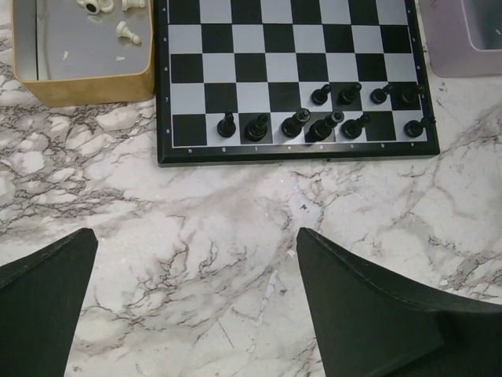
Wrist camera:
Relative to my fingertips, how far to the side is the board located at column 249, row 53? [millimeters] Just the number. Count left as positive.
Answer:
-46
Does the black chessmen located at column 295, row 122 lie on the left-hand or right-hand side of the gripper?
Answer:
right
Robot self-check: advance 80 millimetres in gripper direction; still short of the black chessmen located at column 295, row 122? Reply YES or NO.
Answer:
YES
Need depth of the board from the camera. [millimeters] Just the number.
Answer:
339
